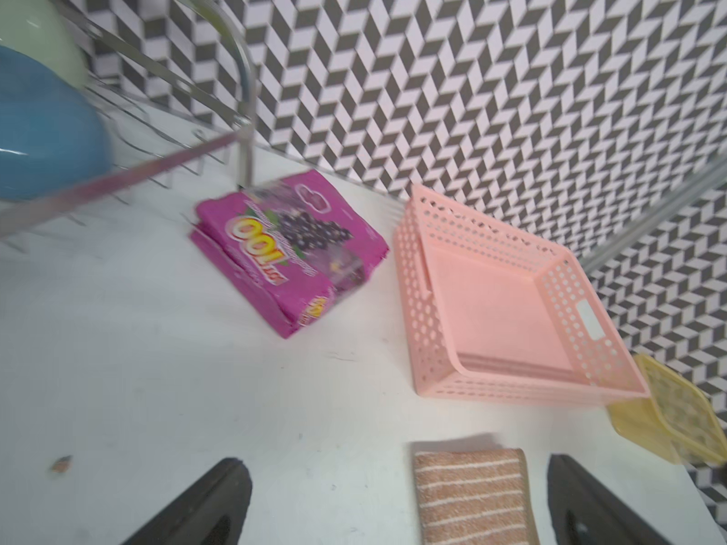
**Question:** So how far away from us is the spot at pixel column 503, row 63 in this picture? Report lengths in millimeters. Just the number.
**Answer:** 427

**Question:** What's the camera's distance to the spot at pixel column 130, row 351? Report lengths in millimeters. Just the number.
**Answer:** 235

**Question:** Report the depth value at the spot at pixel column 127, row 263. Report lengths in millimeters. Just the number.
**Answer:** 271

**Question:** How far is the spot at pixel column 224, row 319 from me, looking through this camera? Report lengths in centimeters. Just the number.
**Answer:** 28.2

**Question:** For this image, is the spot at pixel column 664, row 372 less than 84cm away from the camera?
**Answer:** Yes.

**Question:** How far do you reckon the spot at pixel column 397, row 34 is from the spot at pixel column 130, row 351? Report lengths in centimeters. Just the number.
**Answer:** 43.2

